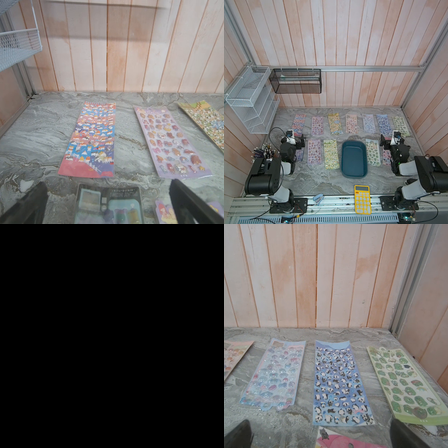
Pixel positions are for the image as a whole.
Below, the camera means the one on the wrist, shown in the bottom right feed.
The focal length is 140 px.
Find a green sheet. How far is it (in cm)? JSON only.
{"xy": [409, 384], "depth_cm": 27.9}
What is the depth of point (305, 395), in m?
0.259
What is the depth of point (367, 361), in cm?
34.2
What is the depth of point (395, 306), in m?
0.468
